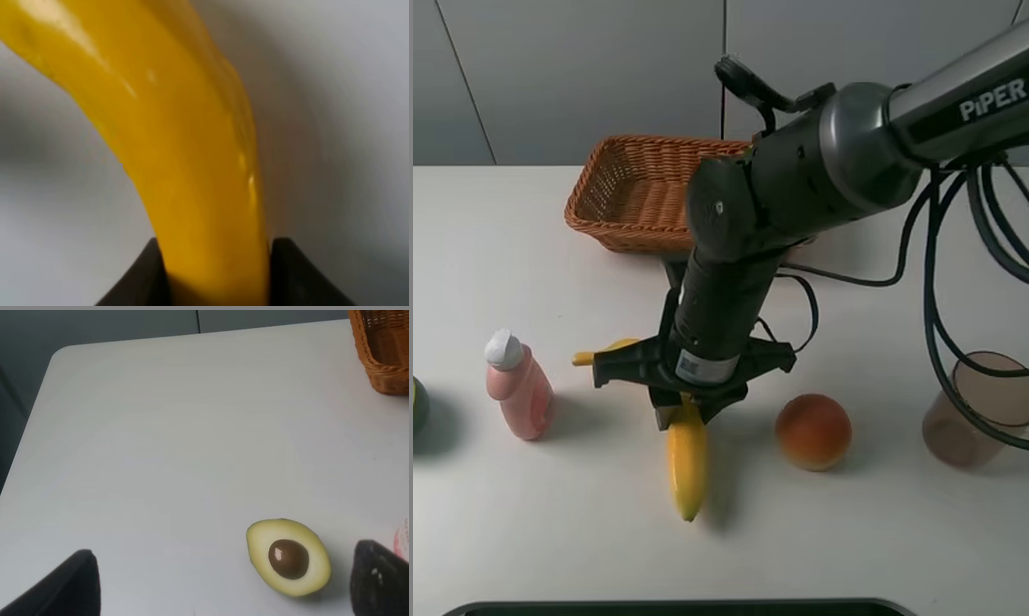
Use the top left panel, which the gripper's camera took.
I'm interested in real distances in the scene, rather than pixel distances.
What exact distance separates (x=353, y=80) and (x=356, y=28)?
0.014 meters

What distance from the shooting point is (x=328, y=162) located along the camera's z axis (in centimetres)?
12.0

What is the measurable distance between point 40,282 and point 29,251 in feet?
0.054

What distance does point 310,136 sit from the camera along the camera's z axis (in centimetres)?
11.8

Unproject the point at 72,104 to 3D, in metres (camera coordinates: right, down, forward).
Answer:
(-0.044, -0.017, 0.132)

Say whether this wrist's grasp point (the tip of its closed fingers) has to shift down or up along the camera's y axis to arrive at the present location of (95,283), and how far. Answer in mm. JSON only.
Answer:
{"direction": "down", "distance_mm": 23}

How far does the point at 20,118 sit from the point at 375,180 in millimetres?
121

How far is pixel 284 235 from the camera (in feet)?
0.440

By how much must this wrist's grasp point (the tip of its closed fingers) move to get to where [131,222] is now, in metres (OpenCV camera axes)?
(-0.032, -0.005, 0.027)

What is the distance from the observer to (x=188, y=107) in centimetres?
7.6

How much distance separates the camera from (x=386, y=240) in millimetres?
126

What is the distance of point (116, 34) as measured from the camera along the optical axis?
2.83 inches

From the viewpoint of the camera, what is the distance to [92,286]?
0.164 m

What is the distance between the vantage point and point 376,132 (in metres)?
0.113

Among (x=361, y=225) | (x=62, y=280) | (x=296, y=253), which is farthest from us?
(x=62, y=280)

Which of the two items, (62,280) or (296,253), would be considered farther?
(62,280)

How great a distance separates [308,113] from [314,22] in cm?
2.6

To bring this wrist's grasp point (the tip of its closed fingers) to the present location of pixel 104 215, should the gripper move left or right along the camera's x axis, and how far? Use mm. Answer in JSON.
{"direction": "left", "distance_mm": 42}

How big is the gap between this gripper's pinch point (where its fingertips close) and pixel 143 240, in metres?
0.040

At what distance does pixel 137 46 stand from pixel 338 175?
0.078 m

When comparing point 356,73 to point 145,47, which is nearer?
point 145,47

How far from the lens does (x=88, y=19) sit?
0.233 ft

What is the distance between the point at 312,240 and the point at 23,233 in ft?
0.377

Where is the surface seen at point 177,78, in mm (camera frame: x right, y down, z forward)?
(-5, -15, 75)

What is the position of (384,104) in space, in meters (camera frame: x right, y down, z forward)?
(0.051, -0.014, 0.110)

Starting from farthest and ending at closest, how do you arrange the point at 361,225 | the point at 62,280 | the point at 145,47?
the point at 62,280, the point at 361,225, the point at 145,47

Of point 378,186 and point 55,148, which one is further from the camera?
point 55,148
